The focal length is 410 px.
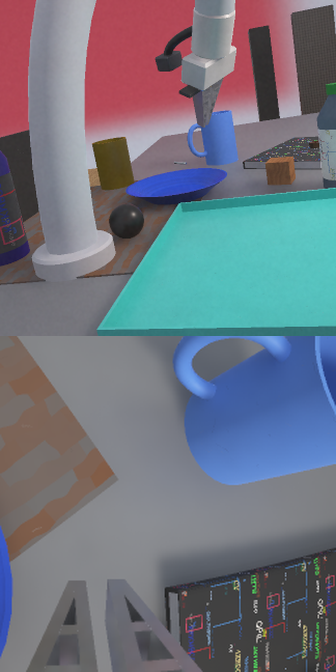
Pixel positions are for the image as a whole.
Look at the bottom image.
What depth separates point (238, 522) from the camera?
260 millimetres

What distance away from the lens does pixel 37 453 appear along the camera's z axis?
196mm

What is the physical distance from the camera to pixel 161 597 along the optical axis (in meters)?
0.228

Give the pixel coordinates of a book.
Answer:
[290, 639]

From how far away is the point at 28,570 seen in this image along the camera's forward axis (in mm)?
191

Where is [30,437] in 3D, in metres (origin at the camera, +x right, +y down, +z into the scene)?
(-0.068, -0.033, 0.195)

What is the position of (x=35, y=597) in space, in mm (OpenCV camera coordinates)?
(-63, 47, 192)

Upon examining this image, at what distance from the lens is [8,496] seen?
0.187 meters

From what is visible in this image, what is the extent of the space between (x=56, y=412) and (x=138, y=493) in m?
0.062

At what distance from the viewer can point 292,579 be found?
0.261 metres

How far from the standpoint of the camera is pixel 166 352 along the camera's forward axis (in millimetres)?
244

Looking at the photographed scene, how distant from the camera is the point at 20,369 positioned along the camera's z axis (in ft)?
0.637

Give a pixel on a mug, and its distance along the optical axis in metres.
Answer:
(287, 399), 0.174 metres
